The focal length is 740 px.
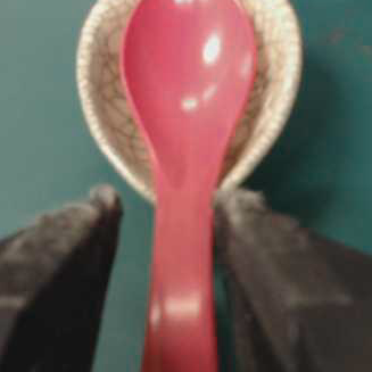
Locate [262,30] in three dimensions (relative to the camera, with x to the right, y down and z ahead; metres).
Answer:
(0.022, -0.046, 0.217)

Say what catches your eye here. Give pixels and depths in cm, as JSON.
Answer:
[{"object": "small speckled dish", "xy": [274, 69], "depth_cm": 20.9}, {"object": "spoon", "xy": [188, 126], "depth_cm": 19.9}]

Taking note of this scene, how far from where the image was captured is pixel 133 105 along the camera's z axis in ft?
0.67

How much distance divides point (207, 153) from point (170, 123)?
0.01 m

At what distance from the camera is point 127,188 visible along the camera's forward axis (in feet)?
0.71

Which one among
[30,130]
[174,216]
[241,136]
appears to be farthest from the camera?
[30,130]

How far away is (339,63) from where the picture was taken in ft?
0.78

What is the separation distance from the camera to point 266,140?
0.19 m

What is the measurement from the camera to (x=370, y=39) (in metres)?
0.24

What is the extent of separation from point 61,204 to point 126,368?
0.05 metres

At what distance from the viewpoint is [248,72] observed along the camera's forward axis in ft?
0.67

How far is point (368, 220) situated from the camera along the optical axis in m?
0.20

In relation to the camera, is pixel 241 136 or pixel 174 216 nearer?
pixel 174 216

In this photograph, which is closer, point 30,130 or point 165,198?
point 165,198

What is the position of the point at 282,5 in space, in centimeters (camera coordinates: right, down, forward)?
(2.8, -5.2, 21.3)

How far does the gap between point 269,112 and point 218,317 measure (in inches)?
2.22

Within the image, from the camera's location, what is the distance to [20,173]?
22.1 centimetres

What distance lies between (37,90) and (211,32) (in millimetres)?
61
